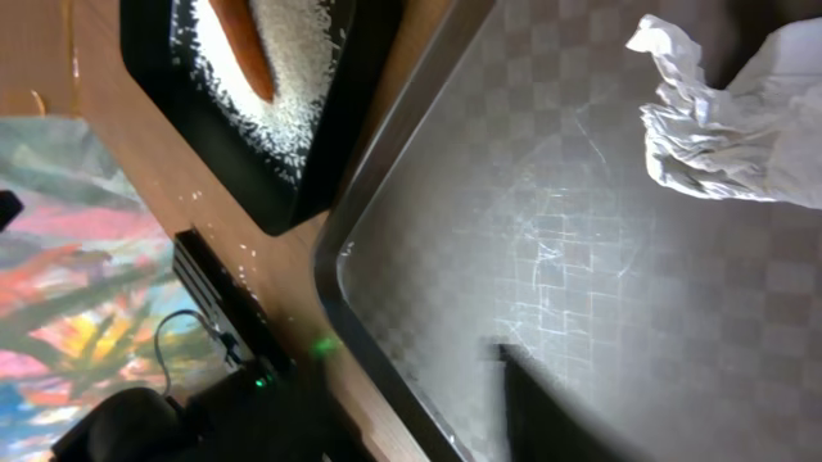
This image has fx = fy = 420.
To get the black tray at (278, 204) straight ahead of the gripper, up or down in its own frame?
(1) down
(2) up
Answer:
1
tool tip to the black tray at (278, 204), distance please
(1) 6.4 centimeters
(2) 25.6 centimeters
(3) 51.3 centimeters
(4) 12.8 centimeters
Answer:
2
